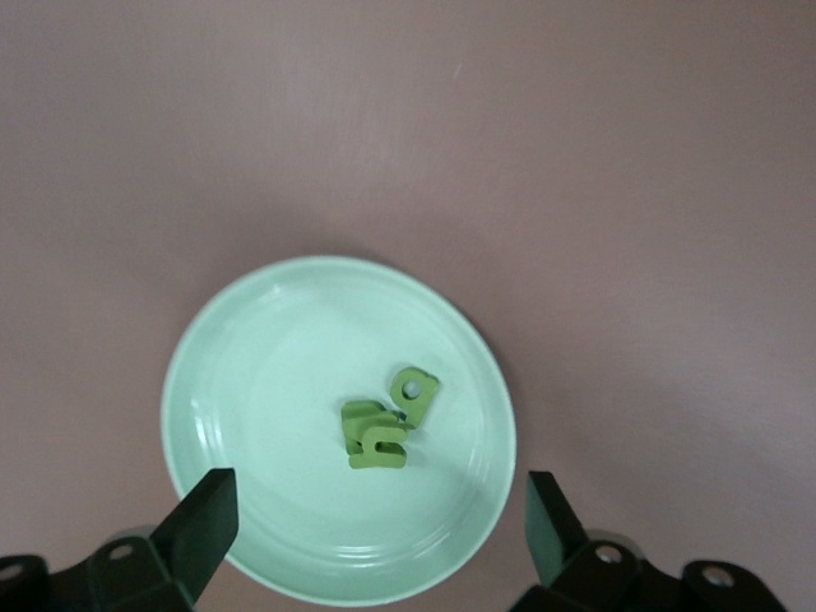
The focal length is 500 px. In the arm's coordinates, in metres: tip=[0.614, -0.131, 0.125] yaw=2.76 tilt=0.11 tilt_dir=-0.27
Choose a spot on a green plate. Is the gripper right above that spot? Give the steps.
Green plate: pixel (310, 334)
Spot straight below the gripper: (415, 400)
Offset right in the picture ≈ -0.062 m
Offset up in the picture ≈ 0.037 m
Picture right, in the arm's axes = (cos(yaw), sin(yaw)) = (cos(2.76), sin(2.76)) = (-0.928, 0.372)
Picture up, in the arm's axes = (-sin(yaw), cos(yaw)) = (-0.372, -0.928)
Move = offset right × picture right + offset up × picture up = -0.062 × (-0.928, 0.372) + 0.037 × (-0.372, -0.928) = (0.044, -0.057) m
Goal = tip + move = (0.614, -0.131) + (0.044, -0.057) = (0.658, -0.188) m
Distance to move = √(0.044² + (-0.057)²) = 0.072 m
Lined up (within 0.02 m)? 0.072 ≥ 0.02, so no
